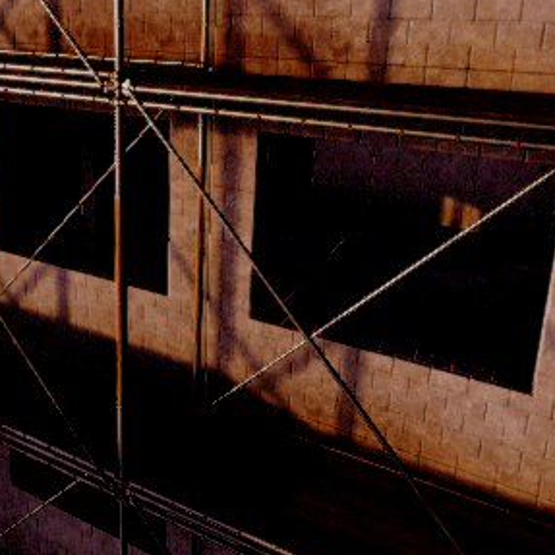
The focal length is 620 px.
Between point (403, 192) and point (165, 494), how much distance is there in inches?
383

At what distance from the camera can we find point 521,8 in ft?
17.0

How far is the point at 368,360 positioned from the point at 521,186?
808cm

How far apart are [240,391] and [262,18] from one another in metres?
4.34

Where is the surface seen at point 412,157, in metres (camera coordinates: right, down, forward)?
(2.94, -2.74, 13.93)

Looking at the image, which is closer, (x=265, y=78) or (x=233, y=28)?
(x=265, y=78)

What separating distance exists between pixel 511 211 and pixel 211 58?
9.19 metres

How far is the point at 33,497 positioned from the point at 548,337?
7982mm

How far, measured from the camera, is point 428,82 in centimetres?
566

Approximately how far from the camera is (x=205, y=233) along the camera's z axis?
715cm

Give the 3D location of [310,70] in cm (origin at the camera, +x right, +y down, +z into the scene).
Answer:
(32, -208, 600)

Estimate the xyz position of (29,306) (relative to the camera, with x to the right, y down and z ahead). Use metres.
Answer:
(-3.57, 0.39, 8.72)

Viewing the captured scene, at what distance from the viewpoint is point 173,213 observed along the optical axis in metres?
7.23

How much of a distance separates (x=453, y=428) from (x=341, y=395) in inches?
45.2

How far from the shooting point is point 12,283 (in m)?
8.47

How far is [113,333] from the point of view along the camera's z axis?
27.1 ft

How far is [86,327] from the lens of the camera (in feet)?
27.6

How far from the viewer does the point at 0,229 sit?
856 cm

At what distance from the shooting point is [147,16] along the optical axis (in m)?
6.43
